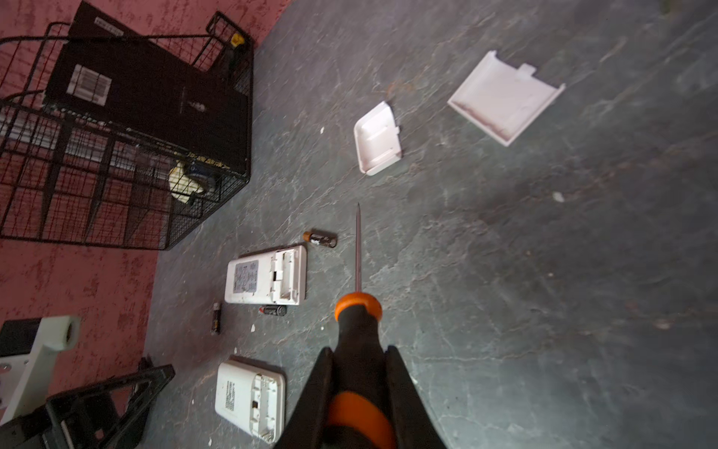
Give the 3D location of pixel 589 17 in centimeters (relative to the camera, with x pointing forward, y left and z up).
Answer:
(14.5, -13.5, 10.8)

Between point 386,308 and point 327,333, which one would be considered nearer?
point 386,308

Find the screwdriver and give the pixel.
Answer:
(359, 311)

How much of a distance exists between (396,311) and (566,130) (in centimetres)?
15.0

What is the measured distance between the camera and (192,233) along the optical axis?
1.748 ft

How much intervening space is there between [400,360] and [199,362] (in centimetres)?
43.7

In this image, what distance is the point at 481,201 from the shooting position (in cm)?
16.5

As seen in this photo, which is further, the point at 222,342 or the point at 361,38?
the point at 222,342

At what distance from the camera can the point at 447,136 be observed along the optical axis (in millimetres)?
190

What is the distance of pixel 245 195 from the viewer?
398mm

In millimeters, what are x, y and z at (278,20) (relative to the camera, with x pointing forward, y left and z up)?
(442, 133, 325)

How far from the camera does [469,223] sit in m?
0.17

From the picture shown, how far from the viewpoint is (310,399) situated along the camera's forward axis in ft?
0.23

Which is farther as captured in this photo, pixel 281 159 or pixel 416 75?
pixel 281 159

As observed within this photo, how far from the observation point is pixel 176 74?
358 millimetres

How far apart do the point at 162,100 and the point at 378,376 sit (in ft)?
1.35

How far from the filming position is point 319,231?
0.27m

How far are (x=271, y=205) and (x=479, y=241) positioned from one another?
261mm
